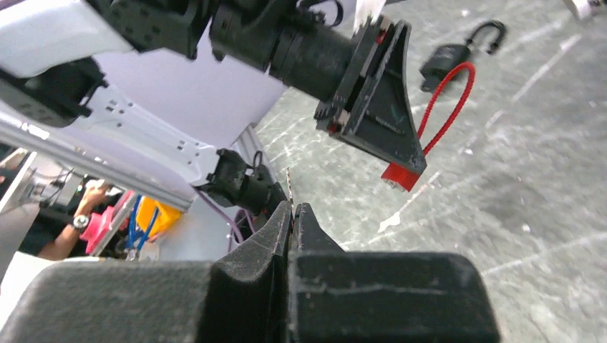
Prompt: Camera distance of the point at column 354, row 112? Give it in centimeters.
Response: 23.5 centimeters

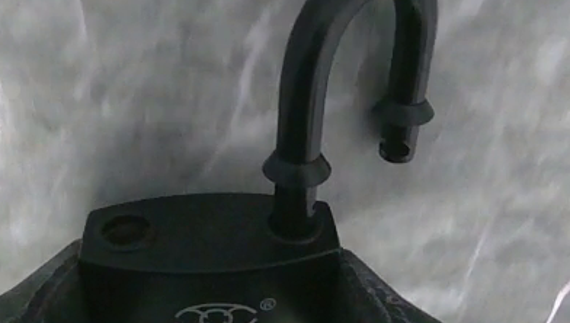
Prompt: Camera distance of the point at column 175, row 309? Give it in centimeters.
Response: 12.2 centimeters

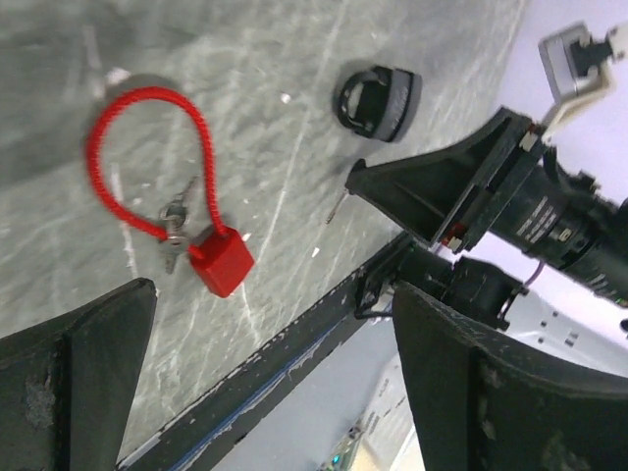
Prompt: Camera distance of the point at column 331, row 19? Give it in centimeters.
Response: 26.3 centimeters

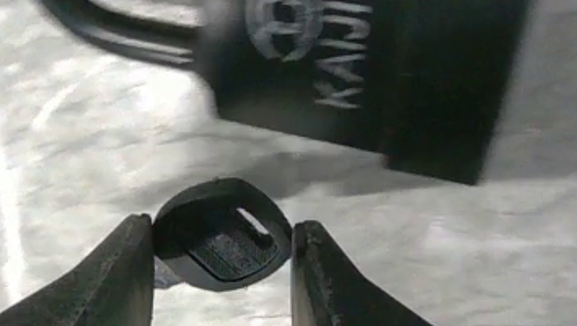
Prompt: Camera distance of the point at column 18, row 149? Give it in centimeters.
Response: 17.3 centimeters

